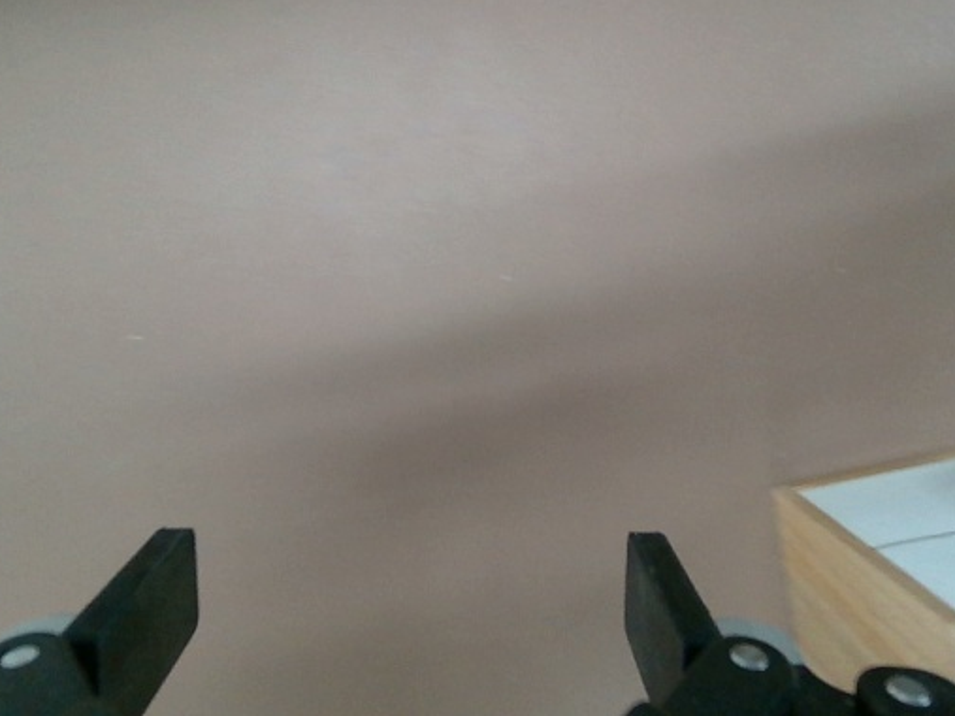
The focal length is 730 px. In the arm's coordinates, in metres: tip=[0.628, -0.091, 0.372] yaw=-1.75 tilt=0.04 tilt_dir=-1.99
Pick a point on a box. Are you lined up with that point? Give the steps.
Box: at (867, 592)
Spot straight below the gripper: (425, 306)
Offset right in the picture ≈ 0.273 m
Offset up in the picture ≈ -0.170 m
Picture right, in the arm's axes = (cos(yaw), sin(yaw)) = (cos(-1.75), sin(-1.75)) = (-0.178, -0.984)
Picture up, in the arm's axes = (-sin(yaw), cos(yaw)) = (0.984, -0.178)
Move = offset right * picture right + offset up * picture up = 0.273 * (-0.178, -0.984) + (-0.170) * (0.984, -0.178) = (-0.216, -0.238) m
Goal = tip + move = (0.628, -0.091) + (-0.216, -0.238) = (0.412, -0.329) m
Distance to move = sqrt((-0.216)^2 + (-0.238)^2) = 0.321 m
Lined up (within 0.02 m)? 0.321 >= 0.02, so no
